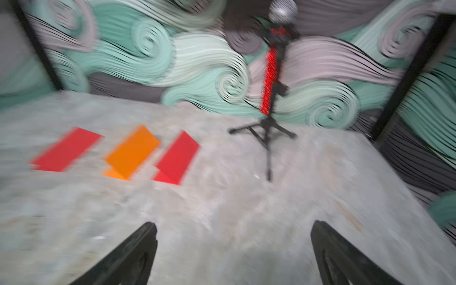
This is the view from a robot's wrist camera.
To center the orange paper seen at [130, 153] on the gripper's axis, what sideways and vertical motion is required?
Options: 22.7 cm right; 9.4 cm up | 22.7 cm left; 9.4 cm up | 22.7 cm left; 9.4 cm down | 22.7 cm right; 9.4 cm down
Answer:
22.7 cm left; 9.4 cm down
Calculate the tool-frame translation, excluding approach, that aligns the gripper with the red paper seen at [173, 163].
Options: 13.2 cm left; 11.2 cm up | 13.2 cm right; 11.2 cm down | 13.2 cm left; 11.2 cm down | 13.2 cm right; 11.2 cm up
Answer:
13.2 cm left; 11.2 cm down
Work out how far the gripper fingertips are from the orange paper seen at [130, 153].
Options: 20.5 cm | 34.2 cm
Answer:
34.2 cm
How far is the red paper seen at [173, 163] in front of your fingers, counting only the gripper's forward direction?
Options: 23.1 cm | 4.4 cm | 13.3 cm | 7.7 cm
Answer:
23.1 cm
